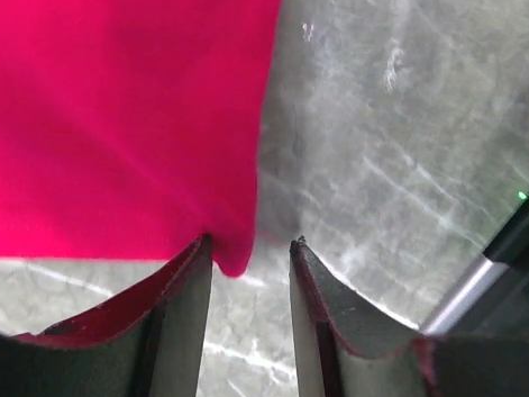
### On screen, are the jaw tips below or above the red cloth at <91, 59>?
In the picture, the jaw tips are below the red cloth at <91, 59>.

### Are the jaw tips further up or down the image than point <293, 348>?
In the image, the jaw tips appear further up.

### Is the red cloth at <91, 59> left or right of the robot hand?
Left, judging by the image.

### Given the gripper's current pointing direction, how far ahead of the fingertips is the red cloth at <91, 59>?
About 1.6 cm, forward only.

